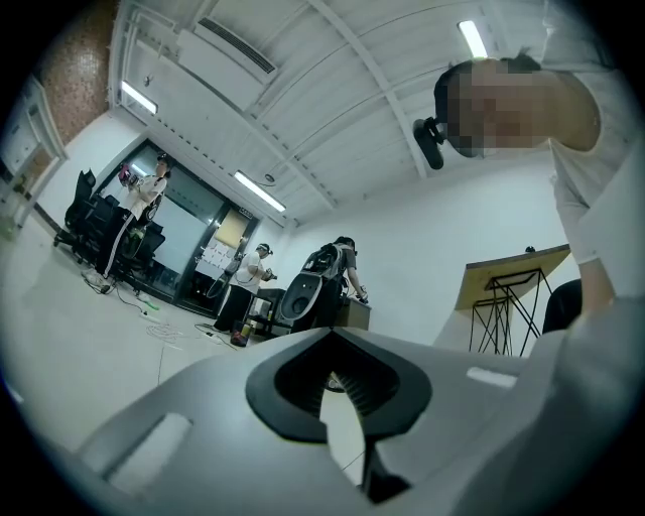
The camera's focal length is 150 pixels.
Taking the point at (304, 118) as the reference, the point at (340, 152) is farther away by 42 centimetres.
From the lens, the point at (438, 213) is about 170 centimetres away.
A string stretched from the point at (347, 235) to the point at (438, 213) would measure 144 centimetres.
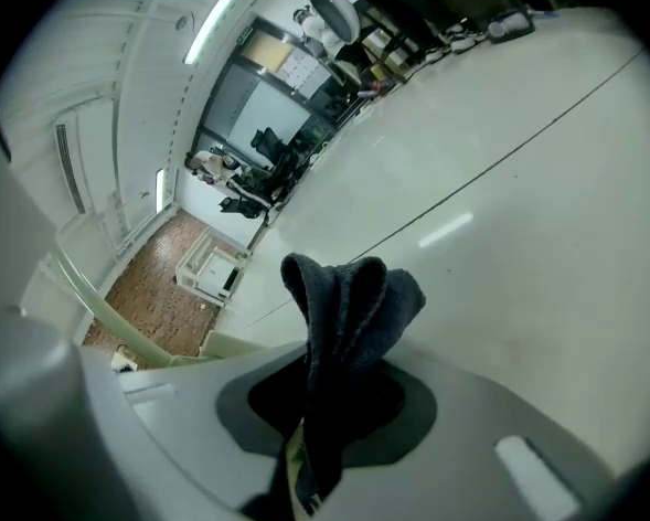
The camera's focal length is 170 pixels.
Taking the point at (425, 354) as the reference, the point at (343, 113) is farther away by 227 centimetres.
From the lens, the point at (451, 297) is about 9 centimetres away.
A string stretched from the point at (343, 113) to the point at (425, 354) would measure 349 centimetres.
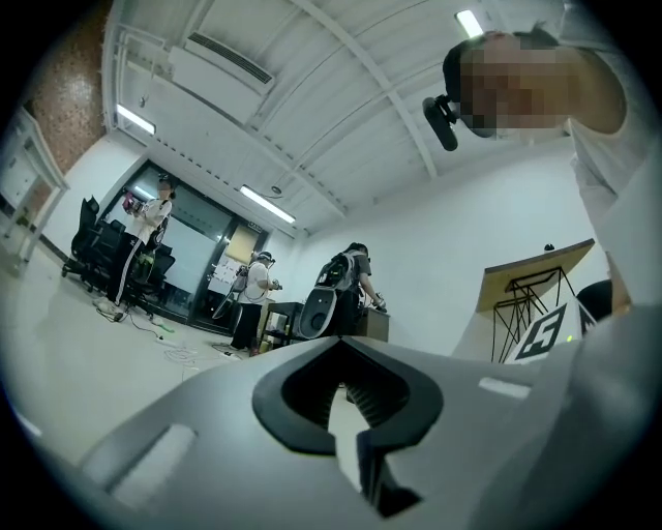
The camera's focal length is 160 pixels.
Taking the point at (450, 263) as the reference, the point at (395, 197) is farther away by 99 centimetres.
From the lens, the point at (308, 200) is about 309 centimetres away.
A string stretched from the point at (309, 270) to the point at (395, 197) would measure 214 centimetres.
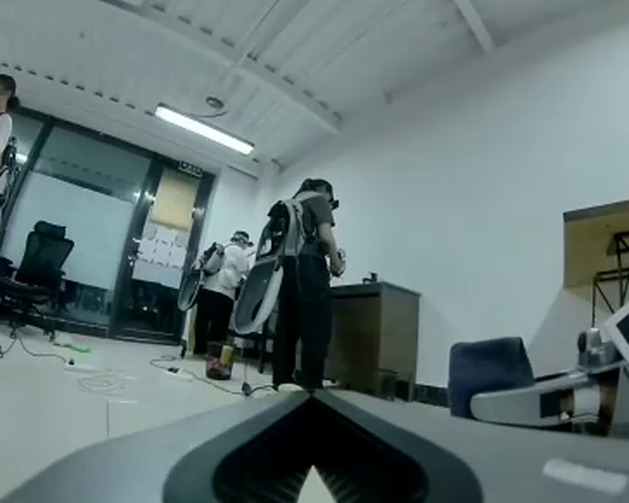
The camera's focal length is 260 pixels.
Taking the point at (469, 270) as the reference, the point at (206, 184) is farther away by 216 centimetres.
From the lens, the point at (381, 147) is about 243 centimetres away.
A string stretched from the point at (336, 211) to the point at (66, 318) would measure 339 centimetres.
